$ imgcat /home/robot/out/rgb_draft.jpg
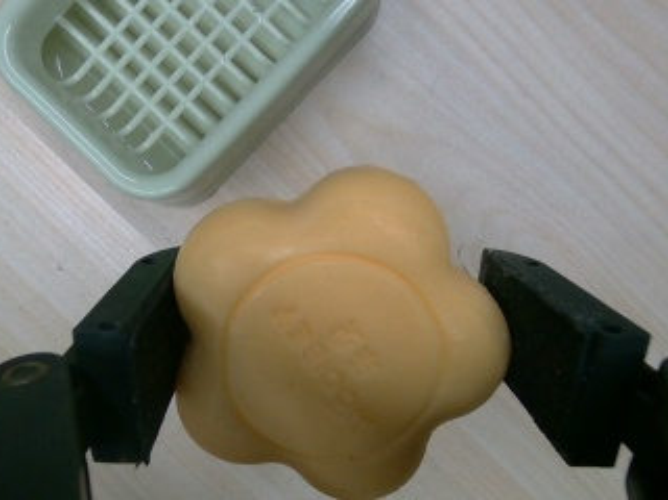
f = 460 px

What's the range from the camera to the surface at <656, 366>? 19.1 cm
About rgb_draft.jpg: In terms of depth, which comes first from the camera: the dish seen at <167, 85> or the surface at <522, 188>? the dish seen at <167, 85>
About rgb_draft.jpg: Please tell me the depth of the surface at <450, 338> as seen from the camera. 7.6 cm
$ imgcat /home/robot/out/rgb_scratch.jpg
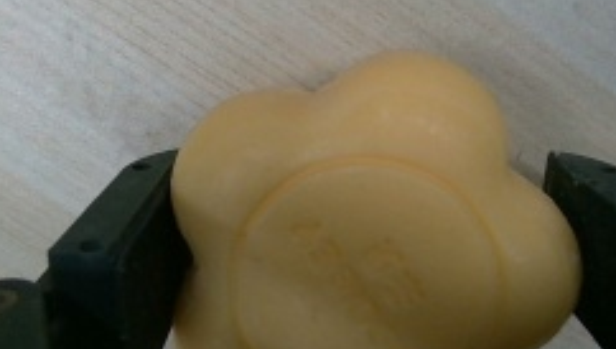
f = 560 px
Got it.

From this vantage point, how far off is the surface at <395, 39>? 10.6 cm
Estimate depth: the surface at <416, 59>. 7.8 cm
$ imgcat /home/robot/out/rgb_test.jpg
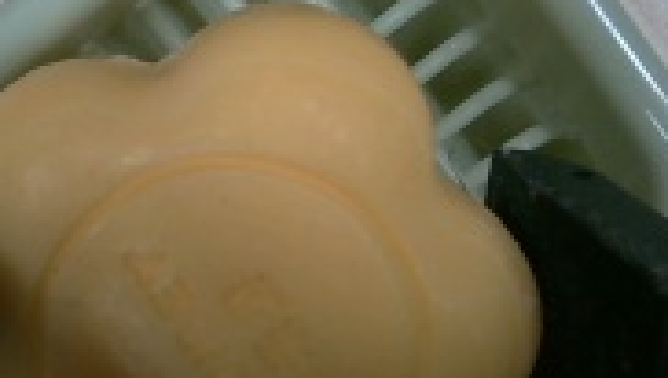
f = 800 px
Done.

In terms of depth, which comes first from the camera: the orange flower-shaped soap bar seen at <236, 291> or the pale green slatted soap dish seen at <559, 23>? the orange flower-shaped soap bar
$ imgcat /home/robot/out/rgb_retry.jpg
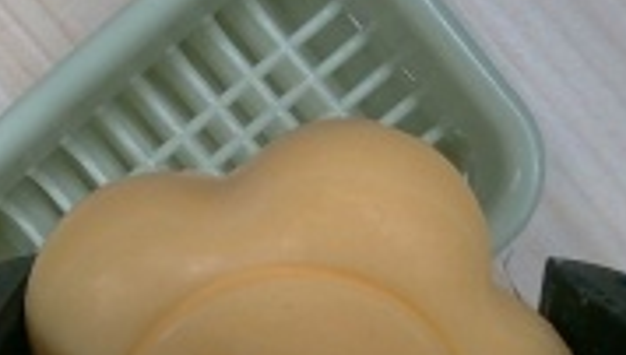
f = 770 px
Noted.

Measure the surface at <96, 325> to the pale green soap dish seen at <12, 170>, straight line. 9.3 cm
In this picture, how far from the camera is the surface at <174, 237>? 7.4 cm
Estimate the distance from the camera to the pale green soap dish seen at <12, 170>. 15.4 cm
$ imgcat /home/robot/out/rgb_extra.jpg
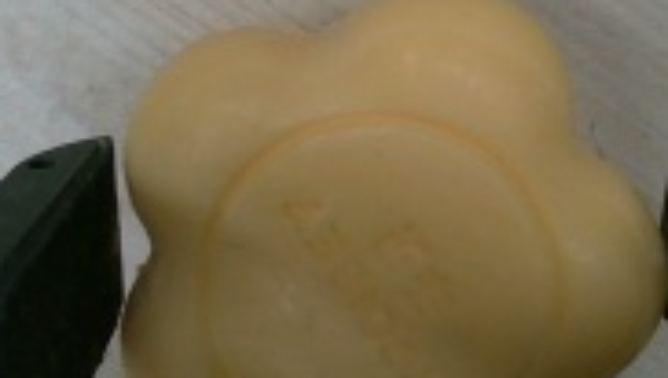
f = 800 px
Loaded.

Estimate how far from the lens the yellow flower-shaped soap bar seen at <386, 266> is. 7.7 cm
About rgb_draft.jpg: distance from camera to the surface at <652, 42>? 18.3 cm
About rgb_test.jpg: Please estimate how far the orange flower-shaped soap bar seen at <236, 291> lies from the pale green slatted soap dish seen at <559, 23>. 5.8 cm
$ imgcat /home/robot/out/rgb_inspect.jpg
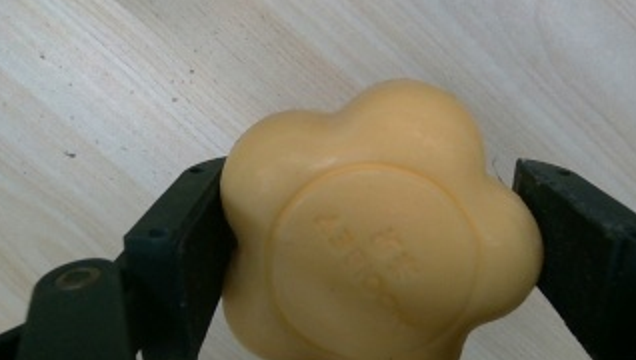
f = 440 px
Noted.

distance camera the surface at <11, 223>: 17.4 cm
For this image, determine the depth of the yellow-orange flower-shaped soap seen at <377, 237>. 7.2 cm
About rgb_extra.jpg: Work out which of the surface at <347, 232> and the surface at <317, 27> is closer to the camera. the surface at <347, 232>
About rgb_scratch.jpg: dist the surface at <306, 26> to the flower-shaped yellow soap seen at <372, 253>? 5.3 cm
